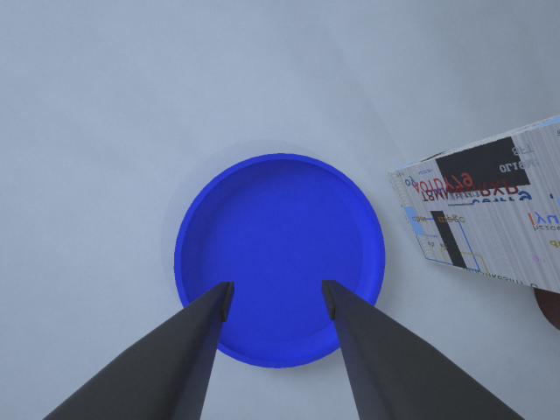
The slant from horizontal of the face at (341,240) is 0°.
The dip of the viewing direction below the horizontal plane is 82°.
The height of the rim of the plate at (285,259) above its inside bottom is 0.8 cm.
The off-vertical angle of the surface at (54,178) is 90°.
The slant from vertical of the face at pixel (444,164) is 0°.
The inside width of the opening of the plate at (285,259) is 12.3 cm.
